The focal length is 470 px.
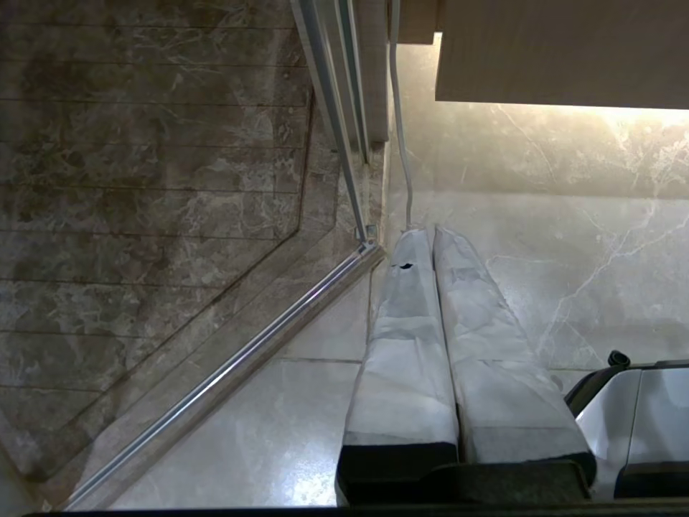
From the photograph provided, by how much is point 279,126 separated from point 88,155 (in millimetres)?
320

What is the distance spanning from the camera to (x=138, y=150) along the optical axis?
0.823 metres

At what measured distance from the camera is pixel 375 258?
2.388 feet

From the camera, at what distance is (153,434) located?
2.173 ft

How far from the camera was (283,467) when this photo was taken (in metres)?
0.672

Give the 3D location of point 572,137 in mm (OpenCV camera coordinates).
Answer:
(388, -206, 768)

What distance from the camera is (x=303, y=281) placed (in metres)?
0.716

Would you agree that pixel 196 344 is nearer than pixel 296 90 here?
Yes

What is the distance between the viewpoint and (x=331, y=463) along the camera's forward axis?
26.26 inches

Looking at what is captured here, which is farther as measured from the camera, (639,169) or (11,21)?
(11,21)

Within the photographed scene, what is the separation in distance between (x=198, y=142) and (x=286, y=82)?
184 millimetres

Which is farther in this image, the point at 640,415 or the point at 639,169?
the point at 639,169

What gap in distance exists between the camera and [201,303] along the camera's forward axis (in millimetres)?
729

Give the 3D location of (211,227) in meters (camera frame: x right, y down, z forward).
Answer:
(-0.209, -0.049, 0.766)

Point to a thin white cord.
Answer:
(401,142)

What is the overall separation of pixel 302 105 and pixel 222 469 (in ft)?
1.936

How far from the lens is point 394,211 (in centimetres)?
76.0

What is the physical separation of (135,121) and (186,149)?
0.111 meters
